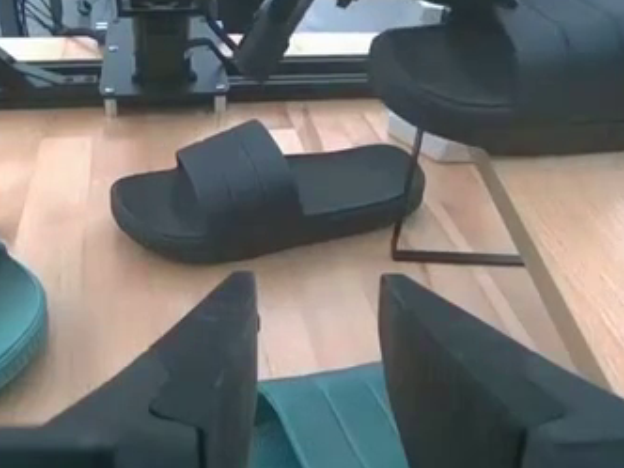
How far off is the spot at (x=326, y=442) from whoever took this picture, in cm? 25.6 cm
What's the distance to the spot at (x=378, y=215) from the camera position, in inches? 18.3 in
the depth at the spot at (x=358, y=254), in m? 0.452 m
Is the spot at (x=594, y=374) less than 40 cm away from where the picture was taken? yes
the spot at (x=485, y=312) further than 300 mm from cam yes
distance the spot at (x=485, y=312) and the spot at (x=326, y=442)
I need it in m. 0.195 m
